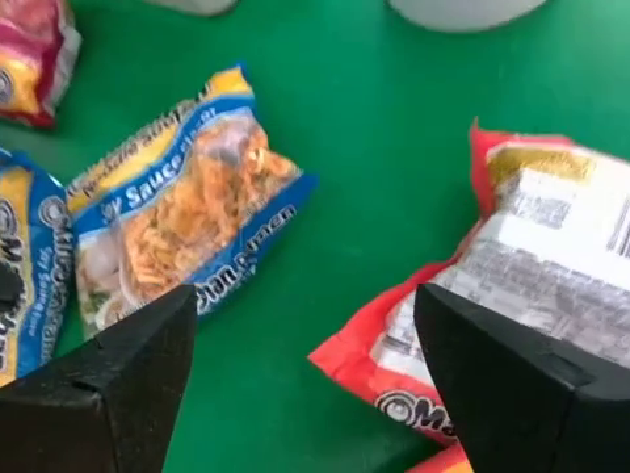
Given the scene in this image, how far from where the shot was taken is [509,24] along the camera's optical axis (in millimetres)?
208

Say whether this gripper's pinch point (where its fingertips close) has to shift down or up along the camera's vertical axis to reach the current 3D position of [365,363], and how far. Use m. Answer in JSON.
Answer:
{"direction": "down", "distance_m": 0.025}

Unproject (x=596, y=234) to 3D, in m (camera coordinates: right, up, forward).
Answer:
(0.082, 0.001, 0.133)

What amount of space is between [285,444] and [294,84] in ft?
0.582

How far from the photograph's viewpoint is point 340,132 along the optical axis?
21.7cm

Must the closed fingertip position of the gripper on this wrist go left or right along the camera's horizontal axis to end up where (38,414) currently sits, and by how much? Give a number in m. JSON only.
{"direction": "left", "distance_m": 0.029}

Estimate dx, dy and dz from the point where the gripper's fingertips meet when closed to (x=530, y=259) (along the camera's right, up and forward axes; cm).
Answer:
(6.4, 1.2, 2.7)

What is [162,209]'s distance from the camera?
189 mm

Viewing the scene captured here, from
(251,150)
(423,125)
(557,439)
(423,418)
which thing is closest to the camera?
(557,439)

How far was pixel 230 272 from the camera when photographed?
0.185 meters

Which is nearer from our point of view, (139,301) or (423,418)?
(423,418)

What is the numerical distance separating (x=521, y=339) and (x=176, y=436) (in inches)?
6.69

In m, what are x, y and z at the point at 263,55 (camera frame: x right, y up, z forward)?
(-0.030, 0.103, 0.246)

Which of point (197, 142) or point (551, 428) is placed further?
point (197, 142)

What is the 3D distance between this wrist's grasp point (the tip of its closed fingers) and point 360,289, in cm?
8.4

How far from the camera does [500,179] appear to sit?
0.499 feet

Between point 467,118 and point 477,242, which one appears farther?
point 467,118

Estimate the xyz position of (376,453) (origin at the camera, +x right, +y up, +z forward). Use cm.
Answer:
(2.3, -8.5, 17.1)

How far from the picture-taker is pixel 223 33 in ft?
0.855

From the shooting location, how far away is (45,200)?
22.3 centimetres

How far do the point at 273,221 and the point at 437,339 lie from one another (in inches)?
3.87

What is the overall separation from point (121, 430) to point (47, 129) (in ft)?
0.963

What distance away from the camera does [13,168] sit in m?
0.221

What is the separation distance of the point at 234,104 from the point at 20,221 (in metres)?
0.132

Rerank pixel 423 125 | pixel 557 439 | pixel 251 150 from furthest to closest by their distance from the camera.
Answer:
pixel 423 125
pixel 251 150
pixel 557 439

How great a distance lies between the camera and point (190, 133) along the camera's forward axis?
194 millimetres

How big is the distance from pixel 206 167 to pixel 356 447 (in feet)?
0.426
